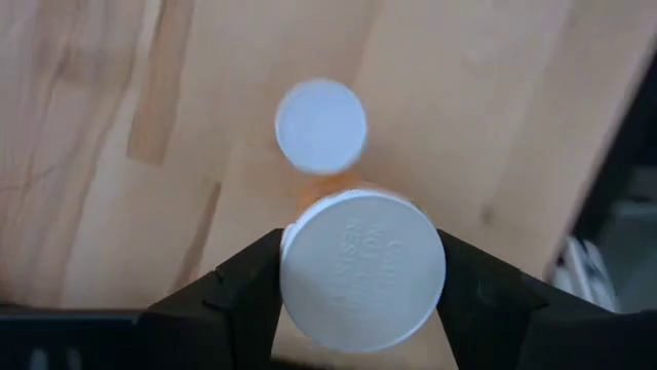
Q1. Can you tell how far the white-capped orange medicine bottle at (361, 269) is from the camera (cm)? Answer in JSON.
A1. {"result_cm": 7.9}

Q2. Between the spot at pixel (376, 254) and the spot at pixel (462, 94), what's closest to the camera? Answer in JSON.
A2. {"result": "spot at pixel (376, 254)"}

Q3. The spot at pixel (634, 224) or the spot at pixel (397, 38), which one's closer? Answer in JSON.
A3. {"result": "spot at pixel (397, 38)"}

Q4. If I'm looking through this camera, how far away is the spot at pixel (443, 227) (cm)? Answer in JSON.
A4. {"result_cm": 17.2}

